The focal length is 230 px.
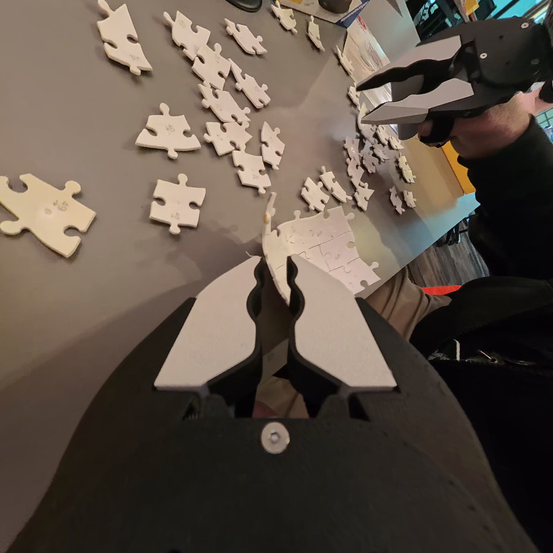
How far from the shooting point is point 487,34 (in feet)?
0.747

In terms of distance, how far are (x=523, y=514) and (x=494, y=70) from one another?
366 mm

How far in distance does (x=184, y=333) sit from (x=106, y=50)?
0.174m

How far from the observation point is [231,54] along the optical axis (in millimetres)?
201

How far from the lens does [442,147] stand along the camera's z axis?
0.559 metres

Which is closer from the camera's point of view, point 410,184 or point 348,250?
point 348,250

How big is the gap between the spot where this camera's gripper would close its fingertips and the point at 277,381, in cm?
8.3

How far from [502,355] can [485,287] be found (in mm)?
109

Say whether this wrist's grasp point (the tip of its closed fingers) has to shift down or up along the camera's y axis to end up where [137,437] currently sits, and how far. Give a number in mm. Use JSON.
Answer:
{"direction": "down", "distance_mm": 46}

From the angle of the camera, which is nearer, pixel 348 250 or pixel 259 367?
pixel 259 367

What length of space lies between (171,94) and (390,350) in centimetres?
20.0

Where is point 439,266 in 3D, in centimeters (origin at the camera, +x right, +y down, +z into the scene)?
(162.3, -9.9, 231.2)

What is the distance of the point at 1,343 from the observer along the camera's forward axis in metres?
0.088

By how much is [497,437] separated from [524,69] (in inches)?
12.99

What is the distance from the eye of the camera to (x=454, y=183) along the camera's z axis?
557mm

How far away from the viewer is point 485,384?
21.8 cm

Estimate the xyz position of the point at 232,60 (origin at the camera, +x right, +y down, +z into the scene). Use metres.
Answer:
(-0.038, -0.187, 0.200)

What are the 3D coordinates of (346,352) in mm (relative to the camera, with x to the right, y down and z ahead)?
(22, 23, 72)

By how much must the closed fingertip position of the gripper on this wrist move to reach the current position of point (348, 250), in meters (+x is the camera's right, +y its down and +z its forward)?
(0.062, -0.013, 0.057)

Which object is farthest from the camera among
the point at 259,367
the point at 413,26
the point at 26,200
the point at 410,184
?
the point at 413,26

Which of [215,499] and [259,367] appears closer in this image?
[215,499]

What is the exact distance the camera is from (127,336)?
0.112 metres

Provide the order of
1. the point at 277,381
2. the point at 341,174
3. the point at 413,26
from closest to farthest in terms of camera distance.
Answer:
the point at 277,381, the point at 341,174, the point at 413,26

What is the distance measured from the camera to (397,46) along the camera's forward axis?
1.754 ft

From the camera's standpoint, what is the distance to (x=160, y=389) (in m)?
0.062

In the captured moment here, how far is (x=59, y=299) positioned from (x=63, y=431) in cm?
5.3

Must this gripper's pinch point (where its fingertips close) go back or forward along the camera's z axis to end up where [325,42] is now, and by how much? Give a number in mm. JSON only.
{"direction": "forward", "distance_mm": 173}
